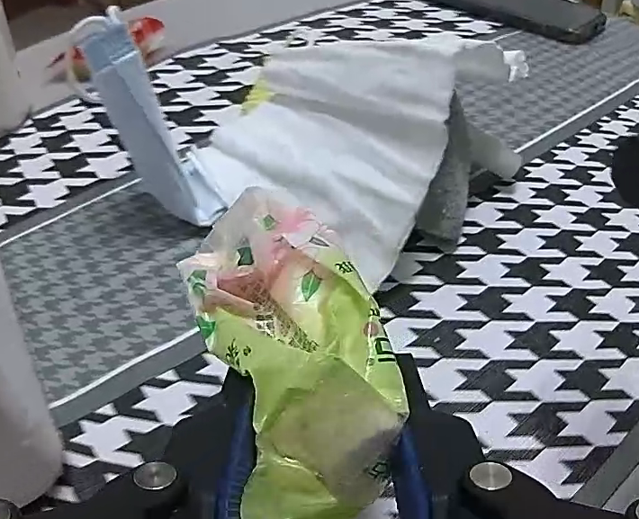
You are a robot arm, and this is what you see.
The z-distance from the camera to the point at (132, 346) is 18.9 cm.
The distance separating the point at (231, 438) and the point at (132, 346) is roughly 11.2 cm.
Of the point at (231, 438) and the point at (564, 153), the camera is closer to the point at (231, 438).
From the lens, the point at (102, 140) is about 29.5 cm away.
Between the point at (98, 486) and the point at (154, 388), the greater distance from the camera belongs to the point at (154, 388).
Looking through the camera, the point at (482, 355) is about 17.9 cm away.
